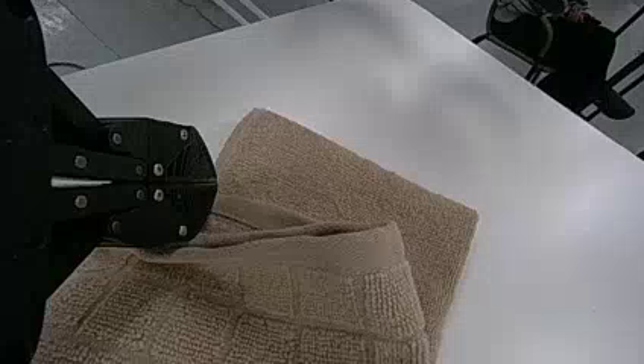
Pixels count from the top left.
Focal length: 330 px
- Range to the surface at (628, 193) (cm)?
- Around 38.1 centimetres.
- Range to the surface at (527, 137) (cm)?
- Around 38.4 centimetres.
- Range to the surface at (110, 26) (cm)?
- Around 142.7 centimetres.
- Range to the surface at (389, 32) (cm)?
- Around 43.0 centimetres.
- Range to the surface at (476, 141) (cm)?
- Around 34.5 centimetres.
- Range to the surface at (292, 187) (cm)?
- Around 23.3 centimetres.
